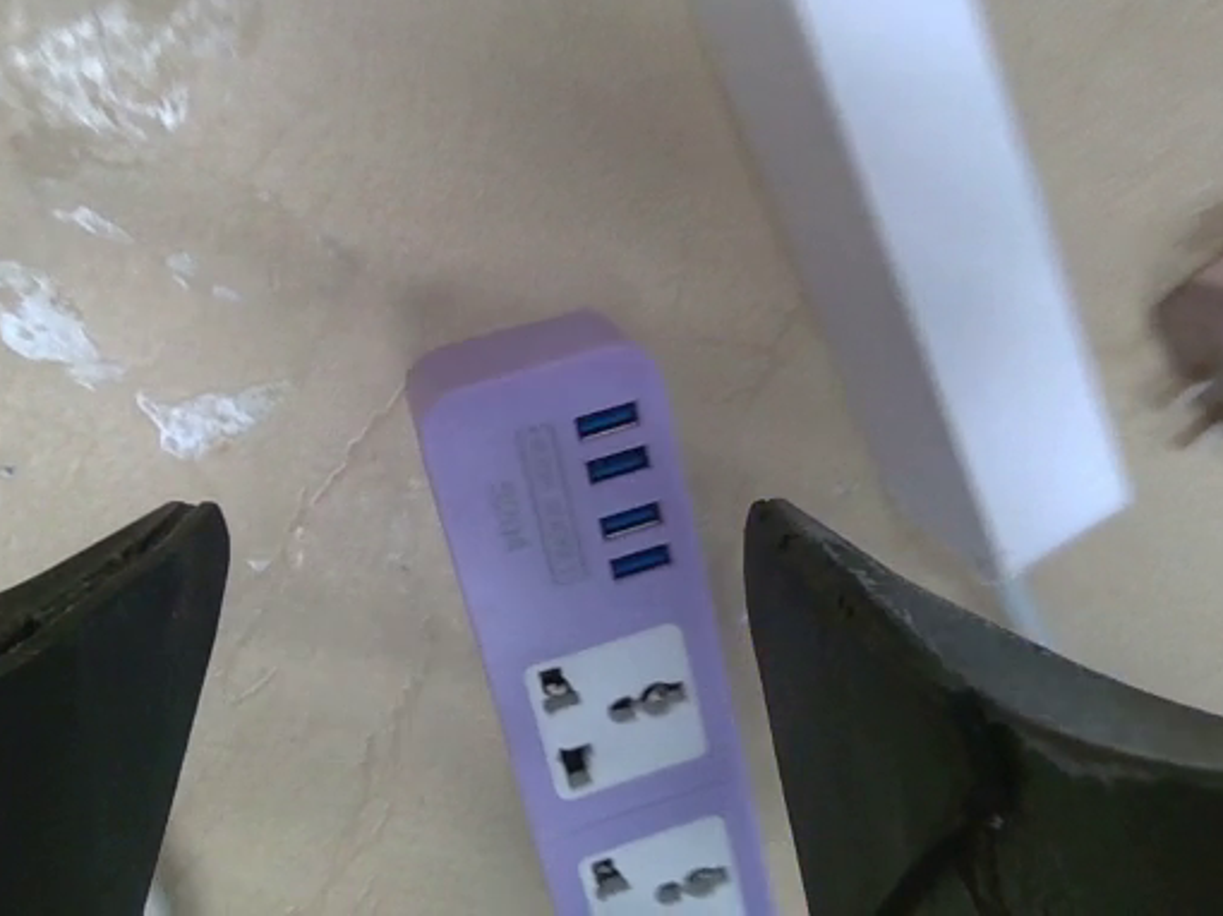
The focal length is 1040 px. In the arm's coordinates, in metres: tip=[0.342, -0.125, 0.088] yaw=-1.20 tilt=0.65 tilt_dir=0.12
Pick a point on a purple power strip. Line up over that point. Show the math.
Purple power strip: pixel (552, 459)
Going straight down, the gripper lands at: (446, 431)
Gap right in the image: about 0.021 m
Gap up in the image: about -0.006 m
Image right, in the arm's axes = (cos(yaw), sin(yaw)) = (cos(-1.20), sin(-1.20)) = (0.362, -0.932)
Image up, in the arm's axes = (-sin(yaw), cos(yaw)) = (0.932, 0.362)
Move = gap right * image right + gap up * image up = 0.021 * (0.362, -0.932) + (-0.006) * (0.932, 0.362) = (0.002, -0.022) m
Goal = tip + move = (0.342, -0.125) + (0.002, -0.022) = (0.344, -0.147) m
Distance to move = sqrt(0.002^2 + (-0.022)^2) = 0.022 m
Already lined up (within 0.02 m)? 0.022 >= 0.02, so no
